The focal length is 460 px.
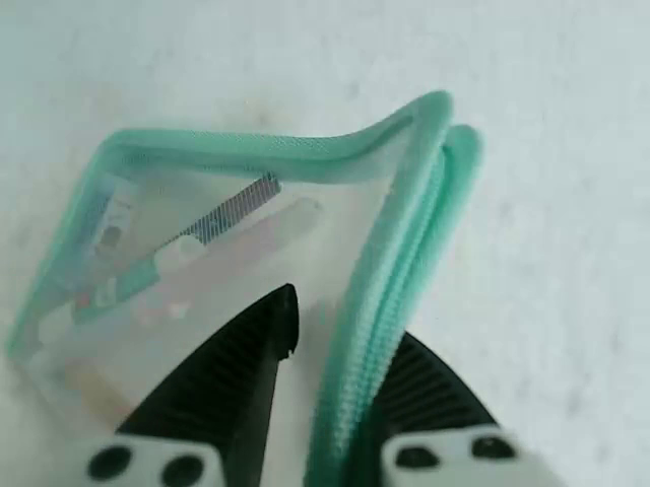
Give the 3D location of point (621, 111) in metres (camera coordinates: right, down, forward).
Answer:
(0.175, -0.081, 0.281)

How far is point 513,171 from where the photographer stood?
0.278 meters

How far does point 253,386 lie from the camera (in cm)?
7.5

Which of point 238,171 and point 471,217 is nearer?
point 238,171

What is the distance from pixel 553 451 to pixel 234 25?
31.7 cm

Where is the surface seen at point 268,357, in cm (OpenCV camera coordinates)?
(-1.2, 2.1, 8.5)

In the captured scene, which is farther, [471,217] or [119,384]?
[471,217]

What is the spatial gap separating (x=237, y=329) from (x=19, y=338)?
145 millimetres

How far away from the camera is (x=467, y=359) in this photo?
27.0 centimetres

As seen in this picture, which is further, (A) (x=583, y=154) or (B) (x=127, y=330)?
(A) (x=583, y=154)

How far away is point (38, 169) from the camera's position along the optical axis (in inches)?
10.91

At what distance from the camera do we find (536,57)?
0.928ft

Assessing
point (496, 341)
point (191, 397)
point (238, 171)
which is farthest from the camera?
point (496, 341)

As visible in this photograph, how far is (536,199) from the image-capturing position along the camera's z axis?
0.277 metres

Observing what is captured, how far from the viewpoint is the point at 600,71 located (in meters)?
0.282

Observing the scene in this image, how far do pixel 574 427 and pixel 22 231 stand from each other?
1.128 ft

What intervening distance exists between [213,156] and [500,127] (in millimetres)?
183

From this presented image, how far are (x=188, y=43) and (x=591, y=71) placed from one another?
0.248 m

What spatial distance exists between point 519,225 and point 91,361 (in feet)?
0.772

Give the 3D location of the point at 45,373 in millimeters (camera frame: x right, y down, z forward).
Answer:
(-117, 52, 184)

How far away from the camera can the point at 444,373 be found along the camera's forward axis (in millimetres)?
77

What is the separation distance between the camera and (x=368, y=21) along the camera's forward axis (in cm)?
28.3

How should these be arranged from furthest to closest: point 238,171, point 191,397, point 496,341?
point 496,341
point 238,171
point 191,397
